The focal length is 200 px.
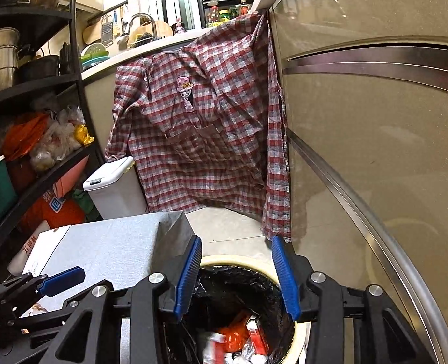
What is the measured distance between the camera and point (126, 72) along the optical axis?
2.324 feet

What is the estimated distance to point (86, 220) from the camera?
0.807m

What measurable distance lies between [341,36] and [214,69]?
17.11 inches

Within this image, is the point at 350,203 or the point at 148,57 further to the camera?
the point at 148,57

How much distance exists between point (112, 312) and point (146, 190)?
913 mm

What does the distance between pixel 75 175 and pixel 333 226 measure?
37.91 inches

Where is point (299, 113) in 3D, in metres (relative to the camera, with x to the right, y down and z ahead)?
(0.147, -0.137, 0.358)

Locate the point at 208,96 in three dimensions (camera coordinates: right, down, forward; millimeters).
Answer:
(-56, -291, 639)

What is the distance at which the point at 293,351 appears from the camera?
0.606 feet

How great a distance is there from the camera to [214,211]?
966 mm

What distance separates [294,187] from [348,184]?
26.9cm

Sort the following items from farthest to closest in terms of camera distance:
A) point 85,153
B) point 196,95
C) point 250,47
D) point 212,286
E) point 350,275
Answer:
point 85,153, point 196,95, point 250,47, point 212,286, point 350,275

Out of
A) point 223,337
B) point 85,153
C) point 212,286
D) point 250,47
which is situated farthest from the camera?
point 85,153

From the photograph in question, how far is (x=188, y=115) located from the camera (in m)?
0.771

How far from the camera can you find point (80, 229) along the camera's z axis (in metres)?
0.470

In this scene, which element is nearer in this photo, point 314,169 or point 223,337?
point 314,169

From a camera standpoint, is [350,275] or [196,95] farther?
[196,95]

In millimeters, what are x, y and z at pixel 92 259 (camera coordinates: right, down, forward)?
(-310, 173, 364)

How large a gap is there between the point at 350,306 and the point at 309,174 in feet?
1.111

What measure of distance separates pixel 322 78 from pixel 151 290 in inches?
11.90

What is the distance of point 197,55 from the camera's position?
0.560m

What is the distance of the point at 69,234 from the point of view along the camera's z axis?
17.99 inches

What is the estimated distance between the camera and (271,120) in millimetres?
511
